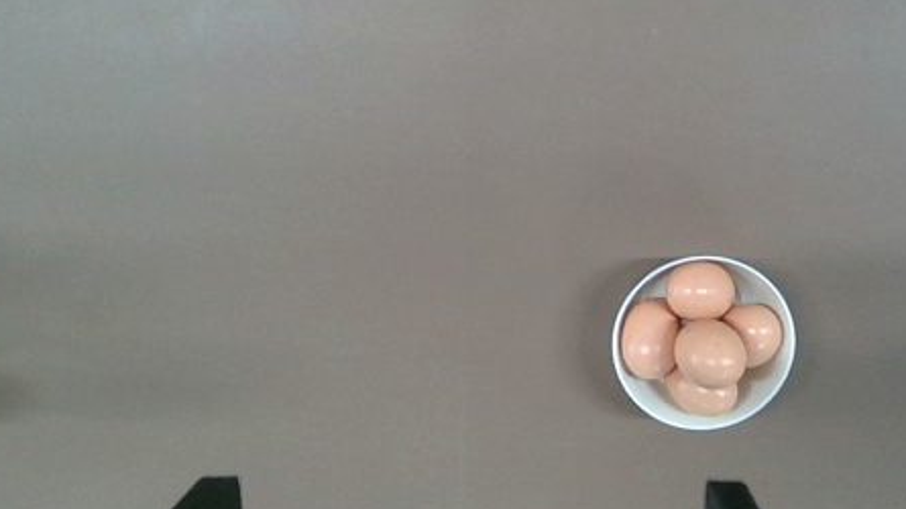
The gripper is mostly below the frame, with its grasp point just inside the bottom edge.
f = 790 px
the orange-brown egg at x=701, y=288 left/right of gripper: right
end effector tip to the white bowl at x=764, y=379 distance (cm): 39.6
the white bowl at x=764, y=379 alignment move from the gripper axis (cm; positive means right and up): [16.8, -9.3]
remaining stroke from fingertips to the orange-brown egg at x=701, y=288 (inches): 13.3
